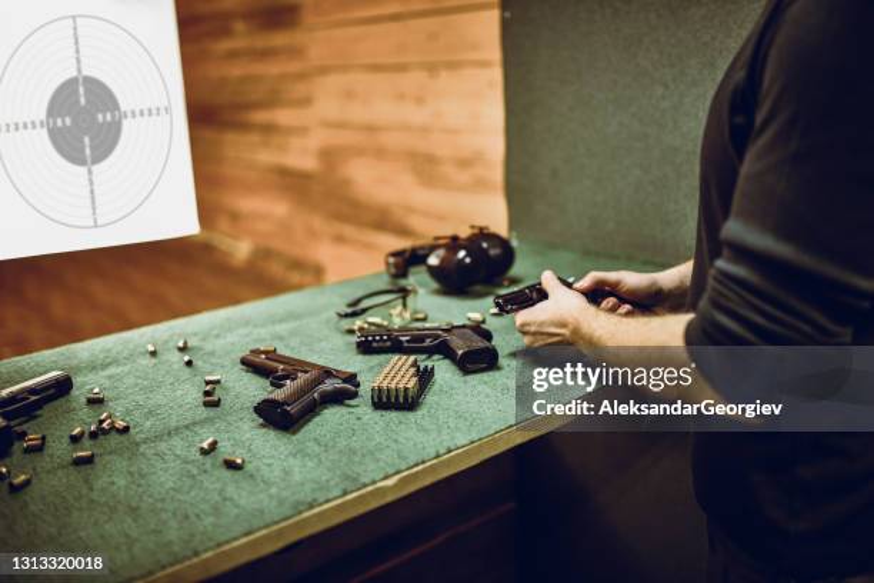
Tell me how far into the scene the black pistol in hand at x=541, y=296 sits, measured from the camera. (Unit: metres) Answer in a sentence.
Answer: I'd say 1.4 m.
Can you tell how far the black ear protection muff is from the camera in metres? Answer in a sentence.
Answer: Its depth is about 1.7 m.
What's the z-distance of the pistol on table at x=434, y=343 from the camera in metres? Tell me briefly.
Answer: Maybe 1.4 m.
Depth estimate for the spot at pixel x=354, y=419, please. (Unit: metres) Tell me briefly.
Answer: Depth: 1.2 m.
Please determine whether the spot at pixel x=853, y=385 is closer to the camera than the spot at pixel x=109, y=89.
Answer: yes
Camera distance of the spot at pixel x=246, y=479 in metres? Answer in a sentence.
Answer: It's roughly 1.1 m from the lens.
